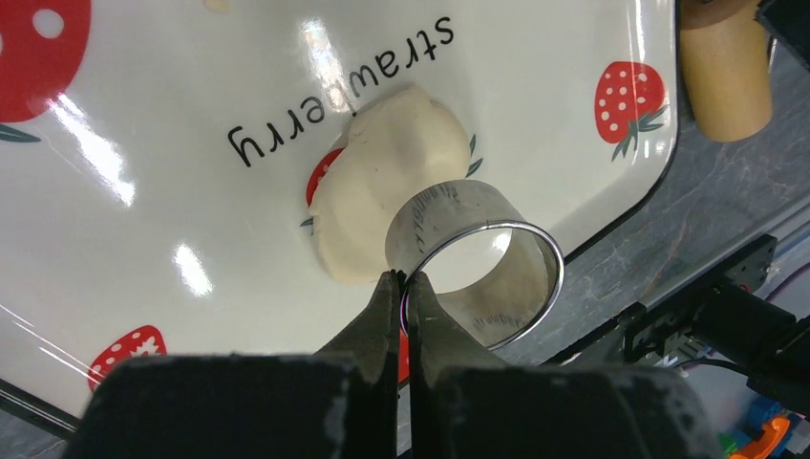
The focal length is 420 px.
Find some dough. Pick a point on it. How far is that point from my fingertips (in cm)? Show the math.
Where the fingertips would meet: at (406, 282), depth ≈ 14.9 cm
Dough: at (406, 153), depth ≈ 19.3 cm
Ahead = object depth - fingertip depth = 19.3 - 14.9 = 4.4 cm
Right of the fingertips ≈ -0.1 cm
Down from the fingertips ≈ -5.5 cm
Distance = sqrt(ahead^2 + right^2 + down^2) = sqrt(4.4^2 + (-0.1)^2 + (-5.5)^2) = 7.0 cm
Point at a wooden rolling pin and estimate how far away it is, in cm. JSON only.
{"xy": [724, 54], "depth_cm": 22.3}
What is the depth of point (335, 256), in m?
0.20
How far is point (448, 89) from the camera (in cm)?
19.3
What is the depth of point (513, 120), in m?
0.22
